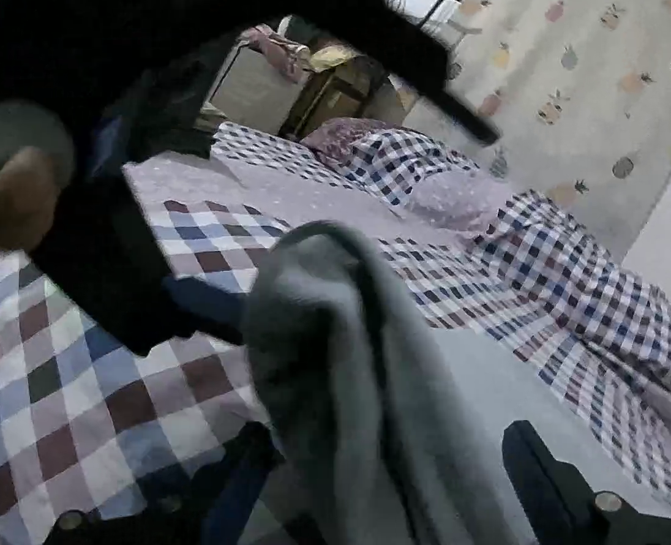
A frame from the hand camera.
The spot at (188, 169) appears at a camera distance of 428 millimeters.
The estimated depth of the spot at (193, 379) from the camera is 184 millimeters.
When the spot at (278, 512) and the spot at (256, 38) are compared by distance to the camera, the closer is the spot at (278, 512).
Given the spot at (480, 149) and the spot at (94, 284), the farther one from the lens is the spot at (480, 149).
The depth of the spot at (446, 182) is 941 millimeters.
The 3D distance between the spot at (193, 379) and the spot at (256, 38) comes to 1262 millimeters.
